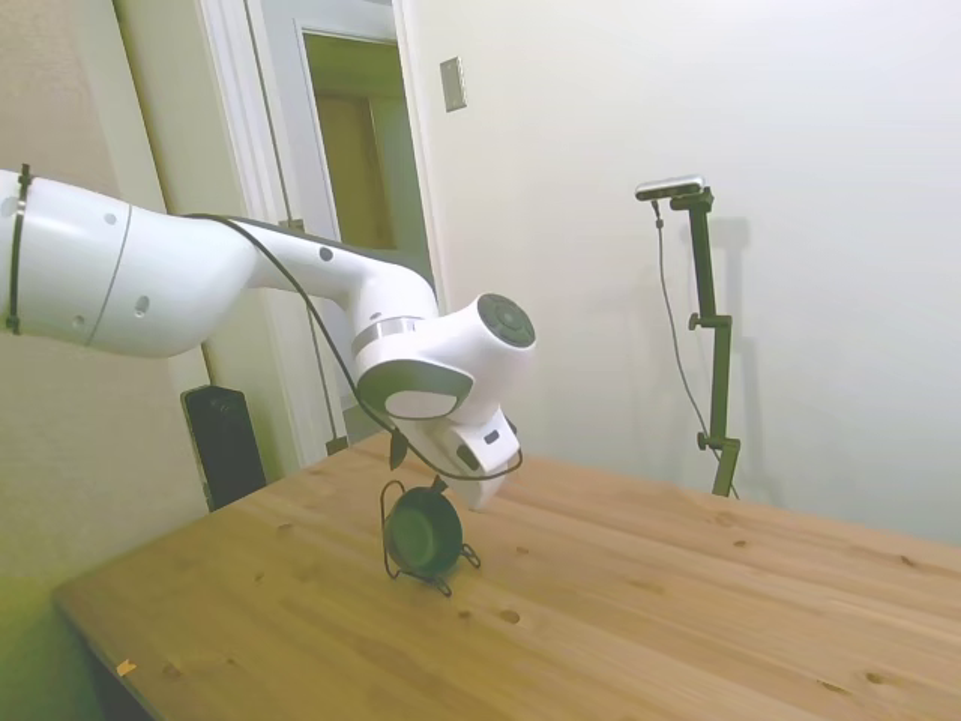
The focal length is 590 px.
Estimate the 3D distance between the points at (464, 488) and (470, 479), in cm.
2.1
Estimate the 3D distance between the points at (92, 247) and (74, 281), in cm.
2.5
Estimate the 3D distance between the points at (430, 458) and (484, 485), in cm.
9.2
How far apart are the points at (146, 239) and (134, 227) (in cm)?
1.1
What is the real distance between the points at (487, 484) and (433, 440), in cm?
8.7
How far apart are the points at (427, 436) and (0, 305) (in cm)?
43.2
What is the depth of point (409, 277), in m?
0.593
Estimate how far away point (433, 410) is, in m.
0.572
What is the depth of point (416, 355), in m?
0.536
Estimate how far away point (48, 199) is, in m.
0.377
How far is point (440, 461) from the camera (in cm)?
71.0
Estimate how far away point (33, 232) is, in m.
0.365
